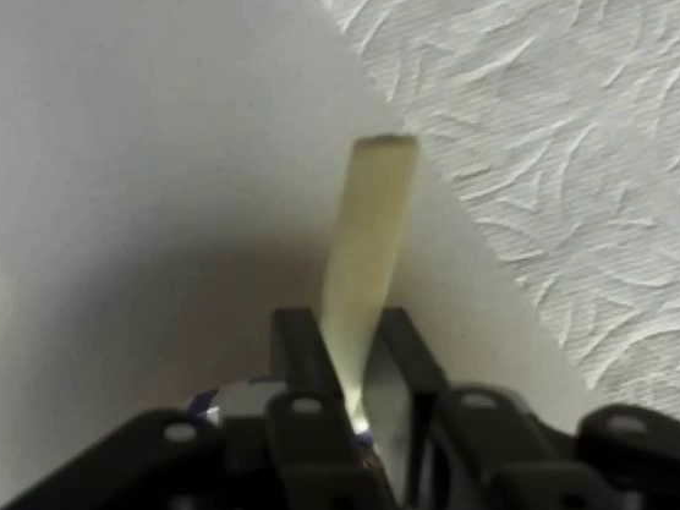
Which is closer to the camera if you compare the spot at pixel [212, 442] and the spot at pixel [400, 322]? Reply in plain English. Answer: The spot at pixel [212, 442].
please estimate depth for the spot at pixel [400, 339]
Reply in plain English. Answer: About 15.8 cm from the camera.
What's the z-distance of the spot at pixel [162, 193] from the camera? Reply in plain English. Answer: Looks like 23.5 cm.
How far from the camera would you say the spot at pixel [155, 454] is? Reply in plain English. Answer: The depth is 11.2 cm.
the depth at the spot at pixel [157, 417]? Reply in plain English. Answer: Depth: 12.0 cm.
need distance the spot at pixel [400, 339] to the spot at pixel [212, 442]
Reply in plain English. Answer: It's about 4.9 cm.
